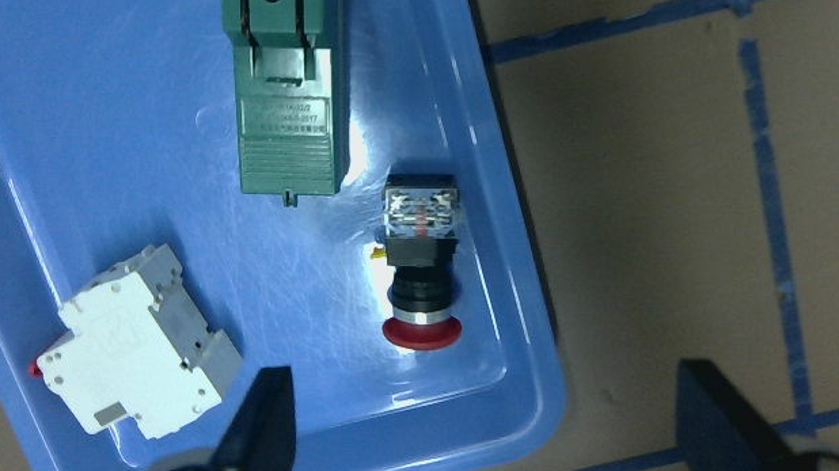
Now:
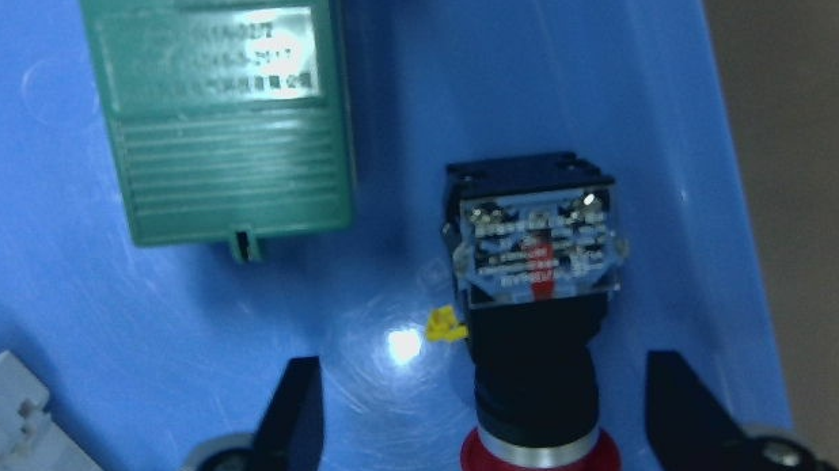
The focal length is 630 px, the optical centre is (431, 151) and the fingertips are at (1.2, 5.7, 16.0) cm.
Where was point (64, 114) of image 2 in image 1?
[212, 132]
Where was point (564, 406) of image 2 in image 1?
[431, 293]
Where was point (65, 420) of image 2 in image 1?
[187, 283]
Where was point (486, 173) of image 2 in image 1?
[404, 178]
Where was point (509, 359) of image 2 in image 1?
[405, 267]
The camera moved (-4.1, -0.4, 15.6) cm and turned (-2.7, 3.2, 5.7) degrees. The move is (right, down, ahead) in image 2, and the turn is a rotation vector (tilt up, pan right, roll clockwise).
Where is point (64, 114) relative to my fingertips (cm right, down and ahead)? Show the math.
Match in image 1: (212, 132)
Lens distortion: small
Without the rotation = (212, 132) rotated by (2.7, -3.2, -5.7) degrees = (169, 126)
Disparity in x = 169 − 64 = 105 px
Pixels from centre = 169 − 431 = -262 px
Depth = (focal length × move right − pixels from centre × move ahead) ÷ disparity = (630 × (-4.1) − (-262) × 15.6) ÷ 105 = (-2583 − (-4087.2)) ÷ 105 = 1504.2 ÷ 105 = 14.3 cm
Right of the camera = (x − centre x) × depth ÷ focal length = (64 − 431) × 14.3 ÷ 630 = -8.3 cm
Down from the camera = (y − centre y) × depth ÷ focal length = (114 − 151) × 14.3 ÷ 630 = -0.8 cm
Offset = (right, down, depth) − fingertips = (-8.3, -0.8, 14.3) − (1.2, 5.7, 16.0) = (-9.5, -6.5, -1.7) cm
Between the fingers? no
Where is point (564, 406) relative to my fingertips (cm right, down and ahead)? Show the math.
Match in image 1: (431, 293)
Lens distortion: small
Without the rotation = (431, 293) rotated by (2.7, -3.2, -5.7) degrees = (409, 263)
Disparity in x = 409 − 564 = -155 px
Pixels from centre = 409 − 431 = -22 px
Depth = (focal length × move right − pixels from centre × move ahead) ÷ disparity = (630 × (-4.1) − (-22) × 15.6) ÷ (-155) = (-2583 − (-343.2)) ÷ (-155) = -2239.8 ÷ (-155) = 14.5 cm
Right of the camera = (x − centre x) × depth ÷ focal length = (564 − 431) × 14.5 ÷ 630 = 3.1 cm
Down from the camera = (y − centre y) × depth ÷ focal length = (406 − 151) × 14.5 ÷ 630 = 5.9 cm
Offset = (right, down, depth) − fingertips = (3.1, 5.9, 14.5) − (1.2, 5.7, 16.0) = (1.9, 0.2, -1.5) cm
Between the fingers? yes
